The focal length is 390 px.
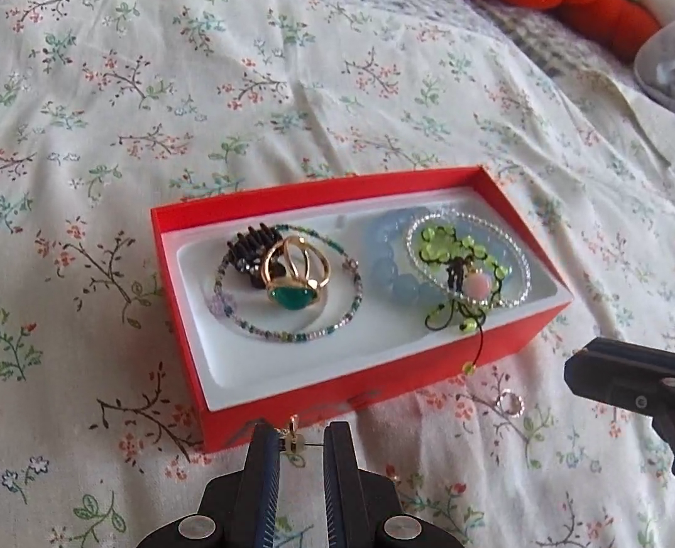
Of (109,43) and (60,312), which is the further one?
(109,43)

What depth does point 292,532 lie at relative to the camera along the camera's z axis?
0.550 feet

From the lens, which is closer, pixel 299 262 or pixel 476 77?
pixel 299 262

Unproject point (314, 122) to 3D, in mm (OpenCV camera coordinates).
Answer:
(-16, -116, 342)

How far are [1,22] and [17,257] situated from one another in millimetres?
267

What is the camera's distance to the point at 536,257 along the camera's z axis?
0.725 ft

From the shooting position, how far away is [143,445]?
173 millimetres

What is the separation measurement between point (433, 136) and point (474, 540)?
31.0 centimetres

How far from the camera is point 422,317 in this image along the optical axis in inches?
7.53

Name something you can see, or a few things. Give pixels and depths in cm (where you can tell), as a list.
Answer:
- pink bead (476,285): 18.8 cm
- pale blue bead bracelet (394,271)
- red box (369,391)
- thin multicolored bead bracelet (286,335)
- small gold earring (295,441): 19.4 cm
- green stone (293,297): 17.9 cm

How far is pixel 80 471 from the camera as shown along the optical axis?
0.157m

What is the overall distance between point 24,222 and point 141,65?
187 millimetres

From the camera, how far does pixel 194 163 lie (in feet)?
0.925

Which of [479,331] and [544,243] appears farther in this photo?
[544,243]

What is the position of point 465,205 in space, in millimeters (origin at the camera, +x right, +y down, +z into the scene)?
(69, -37, 243)

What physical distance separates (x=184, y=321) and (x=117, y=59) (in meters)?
0.292

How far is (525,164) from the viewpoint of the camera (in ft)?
1.252

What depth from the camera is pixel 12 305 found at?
0.189 meters
